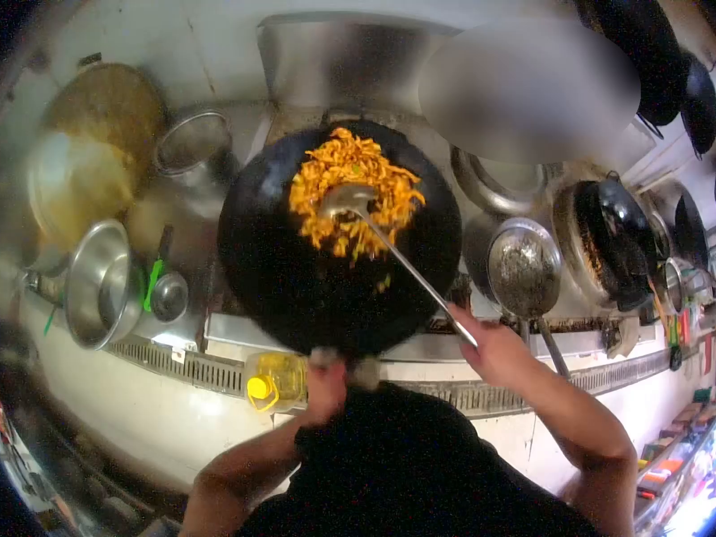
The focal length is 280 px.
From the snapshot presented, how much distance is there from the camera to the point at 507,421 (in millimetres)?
1219

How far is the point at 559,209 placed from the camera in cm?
78.0

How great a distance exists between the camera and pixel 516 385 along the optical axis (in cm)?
29.1

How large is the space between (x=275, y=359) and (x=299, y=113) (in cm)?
110.9

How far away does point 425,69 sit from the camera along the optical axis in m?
1.111

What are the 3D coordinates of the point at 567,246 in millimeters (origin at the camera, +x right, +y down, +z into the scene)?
(730, -76, 754)

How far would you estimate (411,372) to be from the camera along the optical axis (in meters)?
1.342

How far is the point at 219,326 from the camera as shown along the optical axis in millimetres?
657

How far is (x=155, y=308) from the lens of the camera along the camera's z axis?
61.1cm

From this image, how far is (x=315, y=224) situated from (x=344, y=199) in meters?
0.122

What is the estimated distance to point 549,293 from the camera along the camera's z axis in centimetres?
64.6

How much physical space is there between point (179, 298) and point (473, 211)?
3.004 feet

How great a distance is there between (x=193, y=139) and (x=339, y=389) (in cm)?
77.7

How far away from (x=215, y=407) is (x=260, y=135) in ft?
4.209

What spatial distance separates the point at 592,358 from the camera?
137.5 cm

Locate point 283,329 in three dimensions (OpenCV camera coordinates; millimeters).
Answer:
(-184, 150, 650)

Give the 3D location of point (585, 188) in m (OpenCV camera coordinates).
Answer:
(0.915, -0.325, 0.794)
